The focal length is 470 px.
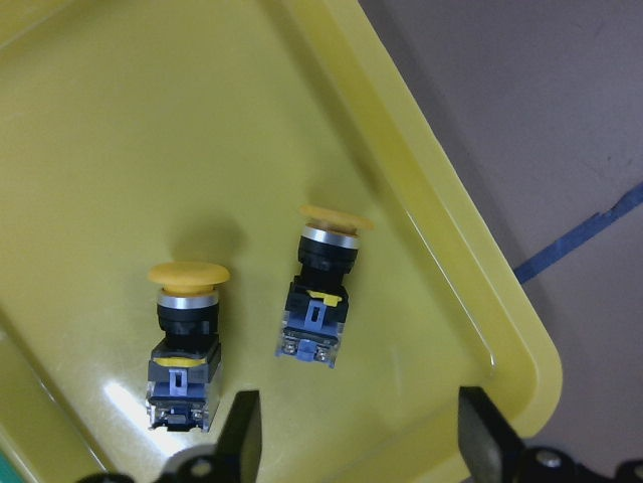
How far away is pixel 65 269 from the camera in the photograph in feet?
0.803

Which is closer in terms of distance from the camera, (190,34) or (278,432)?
(190,34)

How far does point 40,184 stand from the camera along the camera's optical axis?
23.9 centimetres

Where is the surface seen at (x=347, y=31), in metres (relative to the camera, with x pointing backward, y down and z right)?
(-0.211, -0.095, 0.011)

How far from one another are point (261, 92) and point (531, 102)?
0.144m

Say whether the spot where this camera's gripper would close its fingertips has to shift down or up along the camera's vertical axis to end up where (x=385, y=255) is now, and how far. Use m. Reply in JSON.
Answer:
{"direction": "up", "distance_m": 0.050}

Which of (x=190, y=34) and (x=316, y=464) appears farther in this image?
(x=316, y=464)

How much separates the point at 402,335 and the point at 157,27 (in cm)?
20.5

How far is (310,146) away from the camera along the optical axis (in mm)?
245

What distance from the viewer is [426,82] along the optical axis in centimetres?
24.6

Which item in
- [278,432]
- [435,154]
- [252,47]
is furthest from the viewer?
[278,432]

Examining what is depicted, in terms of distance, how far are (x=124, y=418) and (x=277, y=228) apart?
0.134 meters

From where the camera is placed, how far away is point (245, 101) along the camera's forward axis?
0.789ft

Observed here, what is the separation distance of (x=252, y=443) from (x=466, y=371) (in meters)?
0.156

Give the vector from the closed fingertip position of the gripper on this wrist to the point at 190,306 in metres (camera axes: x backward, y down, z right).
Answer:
(-0.057, -0.028, -0.074)

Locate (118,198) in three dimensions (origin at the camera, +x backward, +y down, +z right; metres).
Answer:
(-0.242, -0.022, -0.107)

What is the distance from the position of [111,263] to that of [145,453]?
0.107 meters

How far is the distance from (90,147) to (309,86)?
0.382 feet

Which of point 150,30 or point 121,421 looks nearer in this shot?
point 150,30

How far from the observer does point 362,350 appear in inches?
10.13

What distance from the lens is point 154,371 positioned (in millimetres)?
218

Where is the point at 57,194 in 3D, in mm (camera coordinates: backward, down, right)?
(-240, -24, -137)

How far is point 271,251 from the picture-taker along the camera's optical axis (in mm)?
250

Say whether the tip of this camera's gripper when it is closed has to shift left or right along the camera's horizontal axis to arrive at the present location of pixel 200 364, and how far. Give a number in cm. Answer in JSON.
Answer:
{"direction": "left", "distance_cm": 6.9}

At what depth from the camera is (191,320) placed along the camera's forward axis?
8.60 inches

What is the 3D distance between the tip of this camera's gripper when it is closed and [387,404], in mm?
108

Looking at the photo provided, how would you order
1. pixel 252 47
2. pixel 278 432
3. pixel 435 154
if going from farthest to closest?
pixel 278 432, pixel 252 47, pixel 435 154
